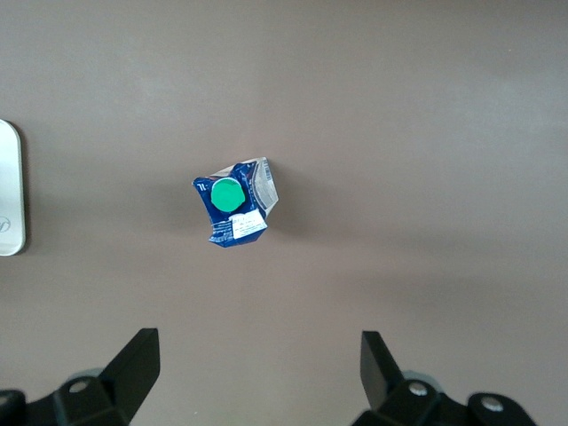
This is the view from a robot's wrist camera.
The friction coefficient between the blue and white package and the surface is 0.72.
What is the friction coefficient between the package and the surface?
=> The friction coefficient is given as 0.72.
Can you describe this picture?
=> A small blue and white package with a green circle on it sits on a plain greyish surface, with two black gripper fingers at the bottom and part of a white rounded object at the left edge.
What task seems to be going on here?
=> Possibly picking up a small package
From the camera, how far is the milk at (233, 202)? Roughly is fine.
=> 343 mm
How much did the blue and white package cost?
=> I can't tell its price from the photo.
